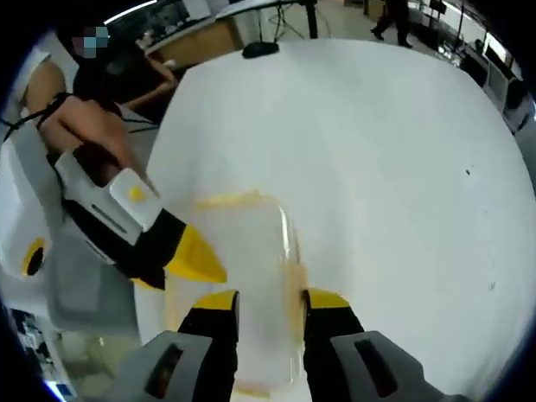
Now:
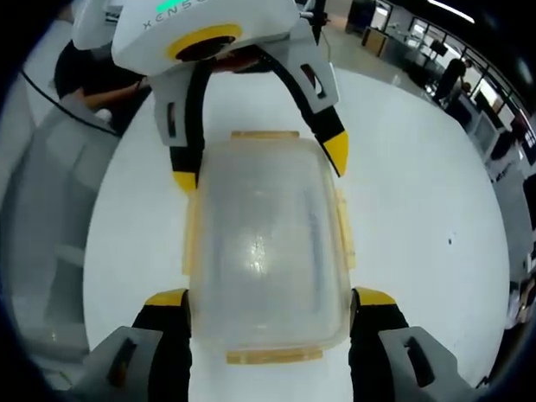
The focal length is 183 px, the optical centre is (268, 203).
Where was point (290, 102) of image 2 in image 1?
[301, 72]
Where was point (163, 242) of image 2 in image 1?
[214, 187]
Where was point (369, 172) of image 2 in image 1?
[377, 114]
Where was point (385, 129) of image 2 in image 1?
[388, 81]
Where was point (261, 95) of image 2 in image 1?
[276, 71]
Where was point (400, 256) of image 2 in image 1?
[418, 179]
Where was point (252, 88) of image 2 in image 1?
[267, 67]
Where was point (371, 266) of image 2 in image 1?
[391, 186]
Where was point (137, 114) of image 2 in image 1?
[171, 106]
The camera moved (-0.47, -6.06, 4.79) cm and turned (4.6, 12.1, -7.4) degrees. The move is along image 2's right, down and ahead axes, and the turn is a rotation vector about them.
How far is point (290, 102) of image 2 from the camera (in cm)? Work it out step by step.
Match in image 1: (301, 72)
Lens distortion: too large to triangulate
Estimated depth ≈ 29.2 cm
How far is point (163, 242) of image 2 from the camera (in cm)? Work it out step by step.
Match in image 1: (214, 187)
Lens distortion: too large to triangulate
Estimated depth ≈ 18.2 cm
